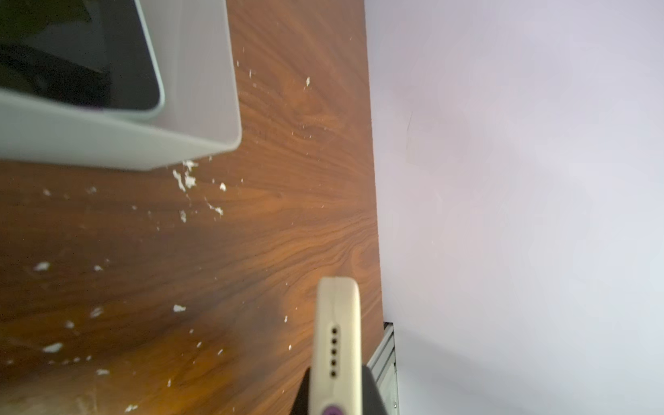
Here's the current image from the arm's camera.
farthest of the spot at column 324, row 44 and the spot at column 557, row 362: the spot at column 557, row 362
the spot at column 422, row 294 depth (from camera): 49.2 cm
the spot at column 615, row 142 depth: 38.2 cm
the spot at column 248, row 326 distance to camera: 18.6 cm
